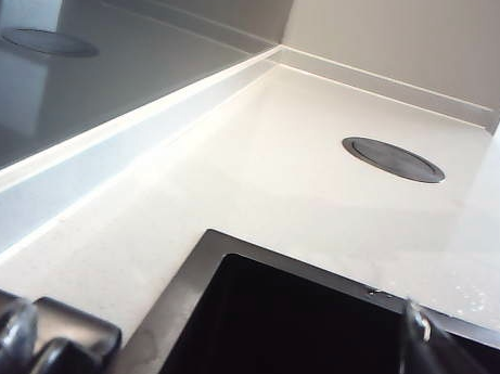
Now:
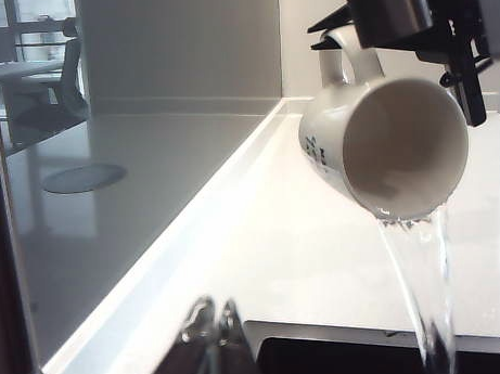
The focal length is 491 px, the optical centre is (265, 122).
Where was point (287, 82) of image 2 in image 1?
[290, 31]
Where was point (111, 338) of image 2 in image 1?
[46, 194]
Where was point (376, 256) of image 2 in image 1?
[359, 214]
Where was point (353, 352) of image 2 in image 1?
[327, 298]
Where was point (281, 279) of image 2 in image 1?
[253, 202]
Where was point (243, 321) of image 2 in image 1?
[205, 229]
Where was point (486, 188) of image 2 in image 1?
[473, 189]
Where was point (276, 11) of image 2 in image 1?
out of view
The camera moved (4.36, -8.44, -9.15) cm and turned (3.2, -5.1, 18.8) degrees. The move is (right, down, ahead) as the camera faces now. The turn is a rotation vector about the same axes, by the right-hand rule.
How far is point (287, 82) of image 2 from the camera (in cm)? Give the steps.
In image 1: (290, 31)
Lens distortion: small
With the camera's turn undone = (290, 31) rotated by (-3.2, 5.1, -18.8) degrees = (307, 48)
Parallax in y = 48 − 82 = -34 px
Pixels from centre = 48 − 122 = -74 px
Depth = (focal length × move down − pixels from centre × move ahead) ÷ parallax = (491 × (-8.44) − (-74) × (-9.15)) ÷ (-34) = (-4144.04 − 677.1) ÷ (-34) = -4821.14 ÷ (-34) = 141.8 cm
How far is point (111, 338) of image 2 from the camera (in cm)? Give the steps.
In image 1: (46, 194)
Lens distortion: small
With the camera's turn undone = (46, 194) rotated by (-3.2, 5.1, -18.8) degrees = (131, 278)
Parallax in y = 278 − 338 = -60 px
Pixels from centre = 278 − 122 = 156 px
Depth = (focal length × move down − pixels from centre × move ahead) ÷ parallax = (491 × (-8.44) − 156 × (-9.15)) ÷ (-60) = (-4144.04 − (-1427.4)) ÷ (-60) = -2716.64 ÷ (-60) = 45.3 cm
